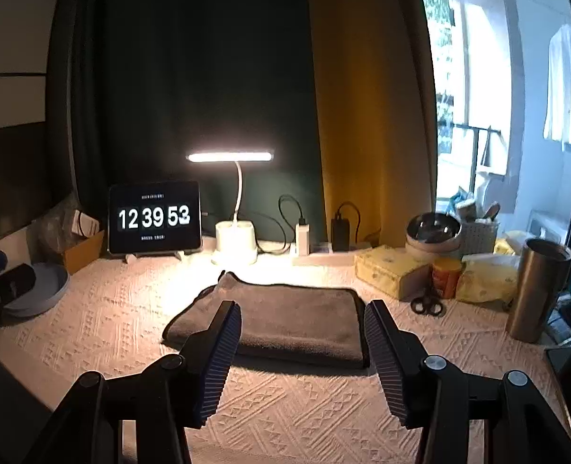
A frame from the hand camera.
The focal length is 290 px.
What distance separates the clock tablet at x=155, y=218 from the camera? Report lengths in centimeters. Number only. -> 67.5
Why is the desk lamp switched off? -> It isn't; the lamp is on.
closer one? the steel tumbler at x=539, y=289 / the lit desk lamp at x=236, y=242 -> steel tumbler
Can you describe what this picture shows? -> A table with a dark folded cloth in the middle, a lit lamp and a digital clock display behind it, and containers, scissors and a metal tumbler on the right, with black gripper fingers in the foreground.
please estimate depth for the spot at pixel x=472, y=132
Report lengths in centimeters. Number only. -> 195.6
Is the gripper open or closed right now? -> The gripper is open.
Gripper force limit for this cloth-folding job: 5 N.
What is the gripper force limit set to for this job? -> The gripper force limit is 5 N.
